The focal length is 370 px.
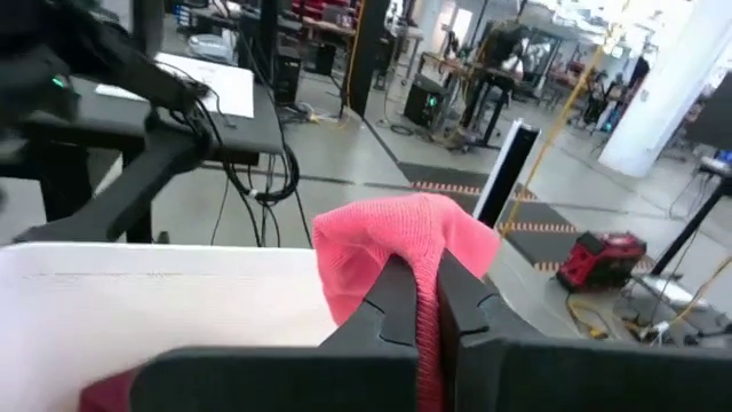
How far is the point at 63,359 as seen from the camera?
29.6 cm

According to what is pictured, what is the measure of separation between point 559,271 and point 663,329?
0.675m

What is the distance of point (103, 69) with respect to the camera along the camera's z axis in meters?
0.320

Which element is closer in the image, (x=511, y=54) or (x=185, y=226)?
(x=185, y=226)

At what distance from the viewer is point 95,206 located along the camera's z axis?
1.333 ft

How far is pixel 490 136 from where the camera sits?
4.375 m

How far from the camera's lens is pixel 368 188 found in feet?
9.234

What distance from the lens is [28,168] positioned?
0.654 metres

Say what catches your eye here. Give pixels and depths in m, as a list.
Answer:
- pink-red garment (426, 308): 0.080 m

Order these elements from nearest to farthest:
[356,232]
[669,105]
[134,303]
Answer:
[356,232] < [134,303] < [669,105]

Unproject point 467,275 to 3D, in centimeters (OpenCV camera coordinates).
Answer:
(2.3, 1.6, 8.7)

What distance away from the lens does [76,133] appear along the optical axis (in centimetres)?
63.8

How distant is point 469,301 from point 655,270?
11.169ft

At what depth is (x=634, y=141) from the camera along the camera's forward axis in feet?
12.463

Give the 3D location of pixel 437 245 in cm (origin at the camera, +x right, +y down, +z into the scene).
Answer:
(1.7, 1.0, 9.7)

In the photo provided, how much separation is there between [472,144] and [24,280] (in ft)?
13.789

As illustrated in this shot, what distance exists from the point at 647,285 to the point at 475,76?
2.599 m

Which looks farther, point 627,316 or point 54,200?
point 627,316
